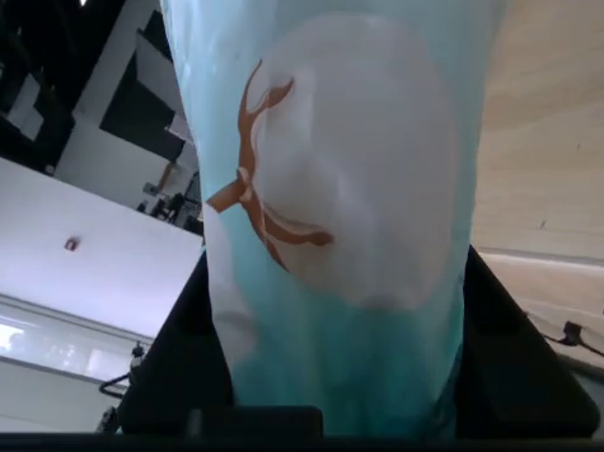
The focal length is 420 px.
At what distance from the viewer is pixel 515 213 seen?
0.290m

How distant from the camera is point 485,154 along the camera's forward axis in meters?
0.340

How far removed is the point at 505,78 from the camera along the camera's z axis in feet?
1.148

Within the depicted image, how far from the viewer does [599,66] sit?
0.896ft

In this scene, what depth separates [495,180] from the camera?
1.047 feet

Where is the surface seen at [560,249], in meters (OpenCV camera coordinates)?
(0.157, 0.014, 0.250)

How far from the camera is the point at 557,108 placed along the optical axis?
0.953ft

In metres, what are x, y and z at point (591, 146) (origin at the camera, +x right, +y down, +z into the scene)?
(0.181, -0.050, 0.256)

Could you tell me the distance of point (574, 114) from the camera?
276 millimetres

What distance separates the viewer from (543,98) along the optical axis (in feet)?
1.003

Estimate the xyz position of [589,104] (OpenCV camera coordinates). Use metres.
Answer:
(0.189, -0.080, 0.269)

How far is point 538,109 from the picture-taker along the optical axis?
0.305m
